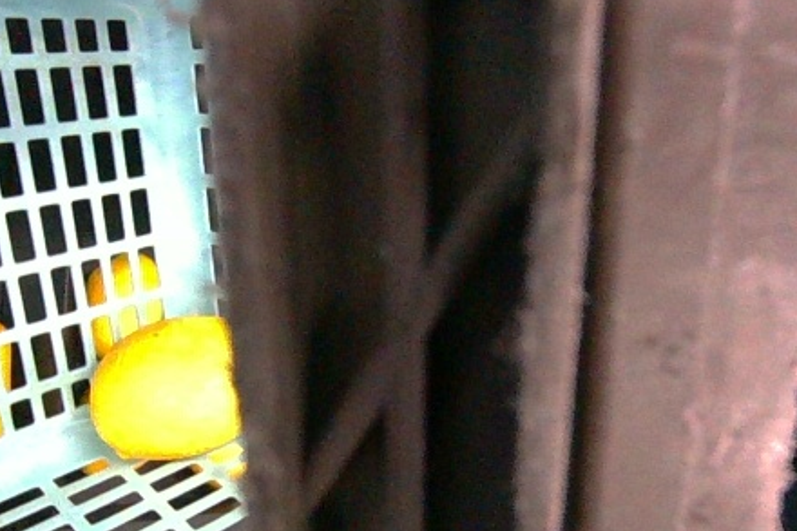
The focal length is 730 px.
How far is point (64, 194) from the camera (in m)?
0.305
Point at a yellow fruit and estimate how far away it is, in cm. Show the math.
Position in the image: (165, 403)
Edges: (154, 326), (170, 457)
Size in the image = √((170 − 154)² + (457 − 326)²) = 132 px
Physical size ≈ 5.8 cm
Depth = focal length × physical size / size in the image = 730 × 5.8 / 132 = 32.1 cm
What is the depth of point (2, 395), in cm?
30.4
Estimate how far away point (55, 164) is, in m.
0.298
